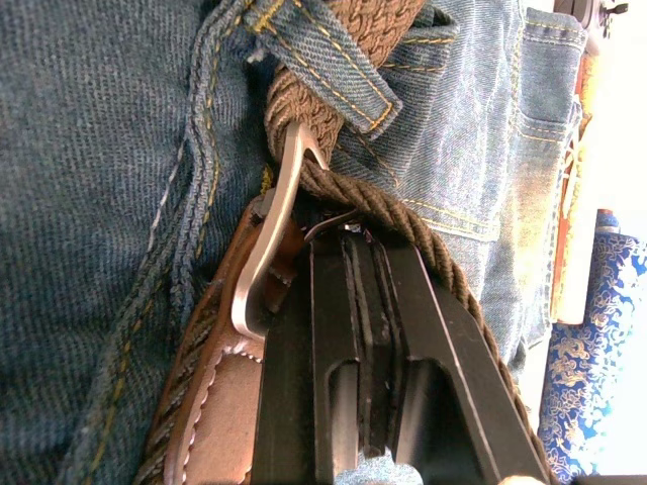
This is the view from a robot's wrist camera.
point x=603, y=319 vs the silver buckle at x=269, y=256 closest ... silver buckle at x=269, y=256
